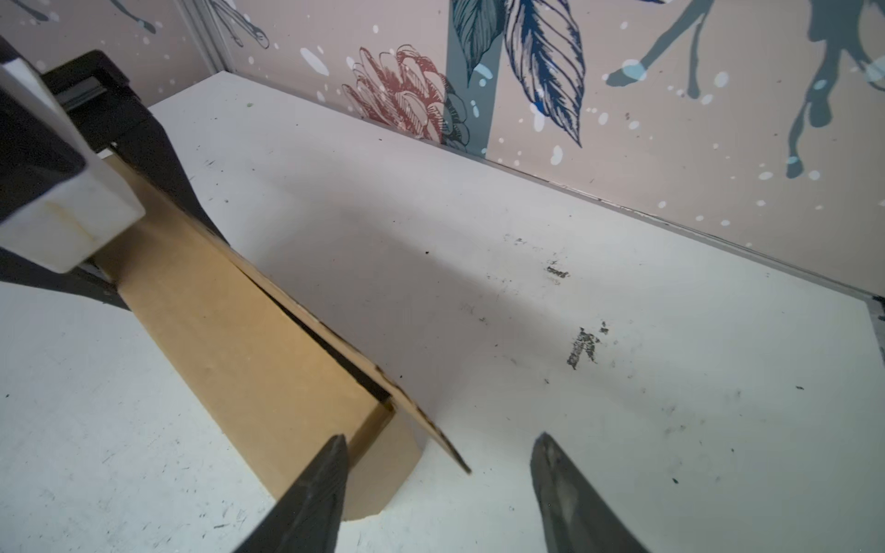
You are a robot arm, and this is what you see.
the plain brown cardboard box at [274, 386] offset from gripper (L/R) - 0.072 m to the left.
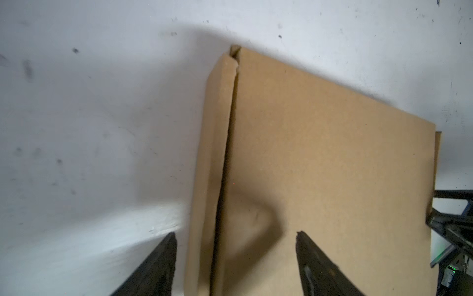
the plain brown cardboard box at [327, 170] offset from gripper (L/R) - 0.072 m to the right.
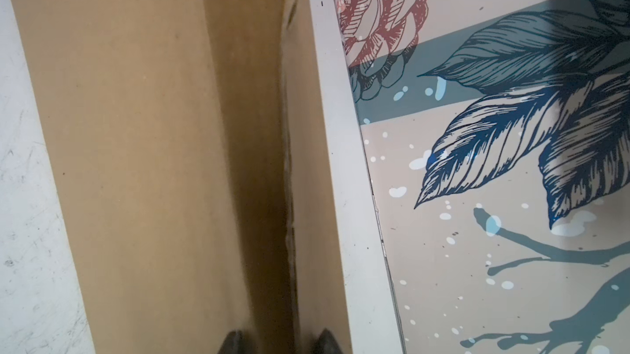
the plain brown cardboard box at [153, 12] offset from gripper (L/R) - 0.038 m to the left.
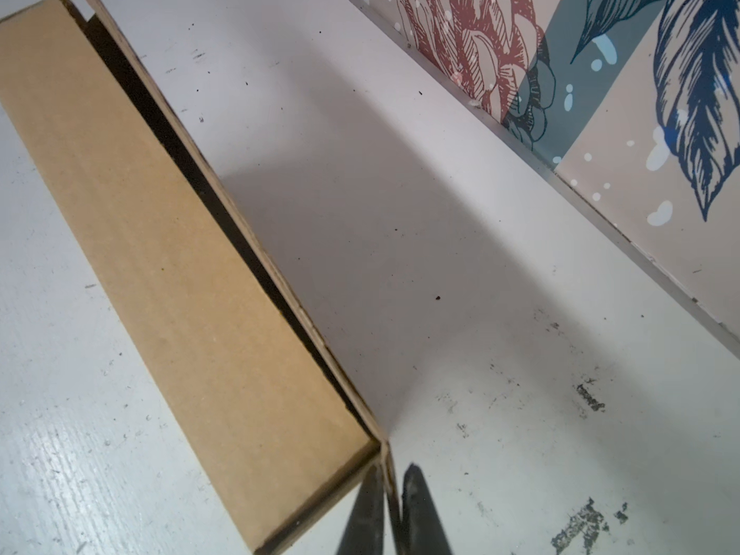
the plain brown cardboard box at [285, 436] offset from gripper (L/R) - 0.036 m to the left.
